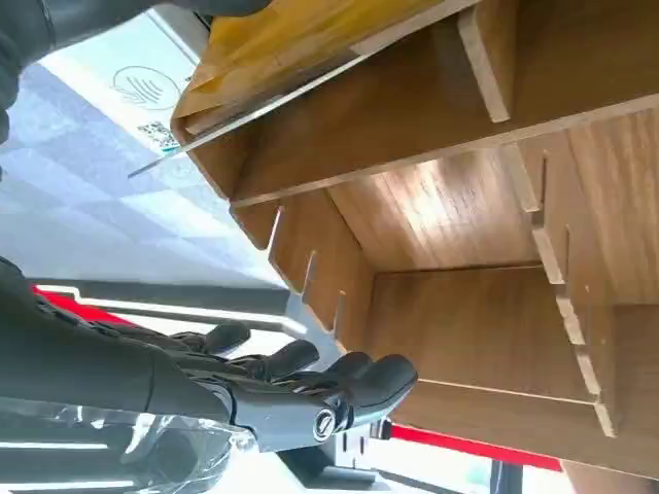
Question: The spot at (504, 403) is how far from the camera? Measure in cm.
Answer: Roughly 20.0 centimeters.

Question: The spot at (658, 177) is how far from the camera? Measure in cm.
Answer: Roughly 14.7 centimeters.

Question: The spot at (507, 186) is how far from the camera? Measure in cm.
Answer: Roughly 17.1 centimeters.

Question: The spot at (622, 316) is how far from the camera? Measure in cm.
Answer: Roughly 19.1 centimeters.

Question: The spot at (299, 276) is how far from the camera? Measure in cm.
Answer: Roughly 18.7 centimeters.

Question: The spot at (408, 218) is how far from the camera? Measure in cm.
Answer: Roughly 20.1 centimeters.

